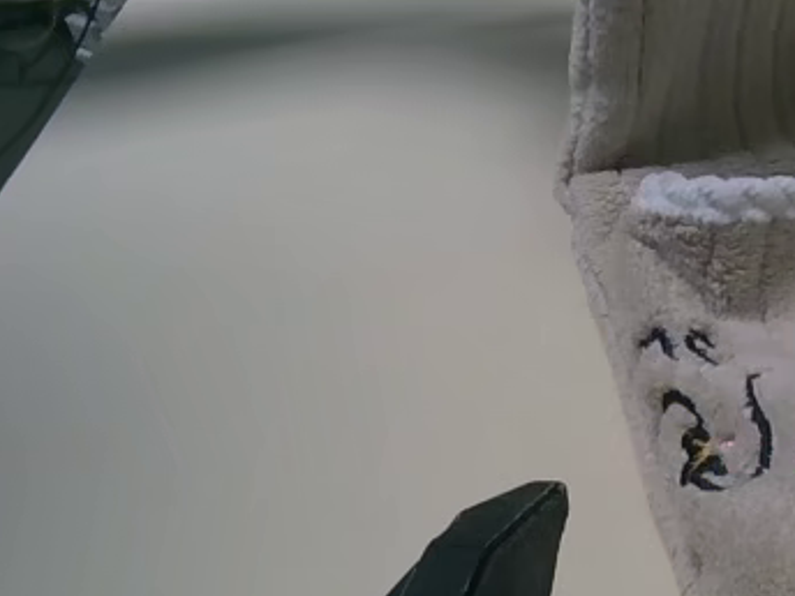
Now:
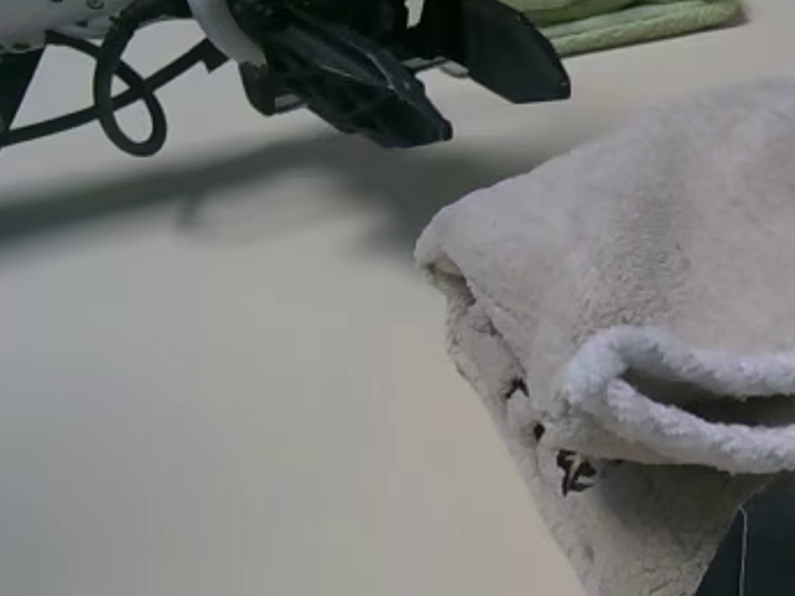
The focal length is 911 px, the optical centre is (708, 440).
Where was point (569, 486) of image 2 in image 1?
[690, 477]
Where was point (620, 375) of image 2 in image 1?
moved
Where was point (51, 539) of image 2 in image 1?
[113, 405]
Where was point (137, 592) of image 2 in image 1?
[189, 487]
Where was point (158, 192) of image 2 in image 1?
[293, 40]
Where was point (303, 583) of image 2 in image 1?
[367, 517]
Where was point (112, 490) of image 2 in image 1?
[184, 363]
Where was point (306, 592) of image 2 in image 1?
[367, 528]
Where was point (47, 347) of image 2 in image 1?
[150, 188]
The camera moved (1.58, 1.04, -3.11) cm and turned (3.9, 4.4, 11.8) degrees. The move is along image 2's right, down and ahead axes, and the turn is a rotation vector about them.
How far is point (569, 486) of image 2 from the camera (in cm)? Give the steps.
Match in image 1: (690, 477)
Lens distortion: small
With the camera's turn undone = (690, 477) rotated by (-3.9, -4.4, -11.8) degrees = (634, 549)
Shift in x = 634 - 569 = 65 px
Pixels from centre = 634 - 708 = -74 px
Depth = (focal length * move right - pixels from centre * move ahead) / shift = (911 * 1.58 - (-74) * (-3.11)) / 65 = (1439.38 - 230.14) / 65 = 1209.24 / 65 = 18.6 cm
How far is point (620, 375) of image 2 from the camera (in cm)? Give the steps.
Match in image 1: it moved, so can't triangulate
Depth: about 15.0 cm
